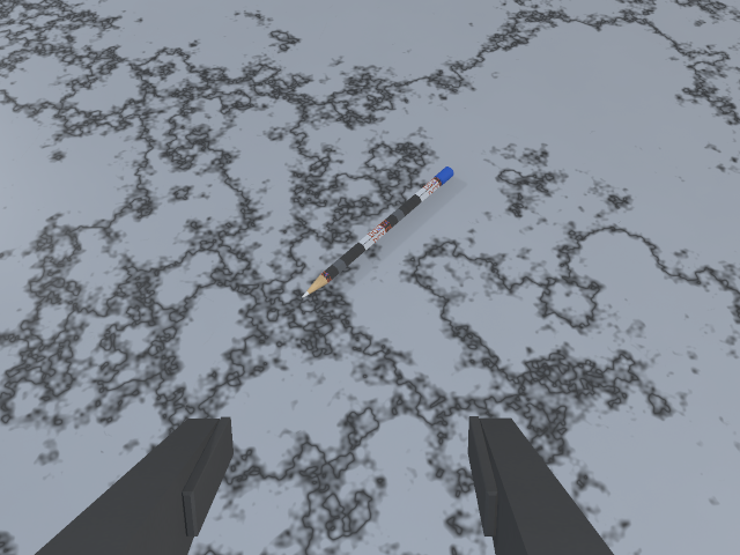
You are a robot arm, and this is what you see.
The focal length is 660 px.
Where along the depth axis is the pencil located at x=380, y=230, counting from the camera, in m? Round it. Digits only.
0.38

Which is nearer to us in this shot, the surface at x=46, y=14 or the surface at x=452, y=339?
surface at x=452, y=339

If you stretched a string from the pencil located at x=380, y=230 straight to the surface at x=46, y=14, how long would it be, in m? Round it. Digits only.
0.35

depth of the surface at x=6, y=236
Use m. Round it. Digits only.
0.39

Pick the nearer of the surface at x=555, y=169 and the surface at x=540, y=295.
surface at x=540, y=295

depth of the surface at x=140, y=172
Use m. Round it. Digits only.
0.42

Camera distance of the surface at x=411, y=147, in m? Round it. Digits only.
0.43

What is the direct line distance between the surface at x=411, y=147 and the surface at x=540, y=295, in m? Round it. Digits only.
0.14

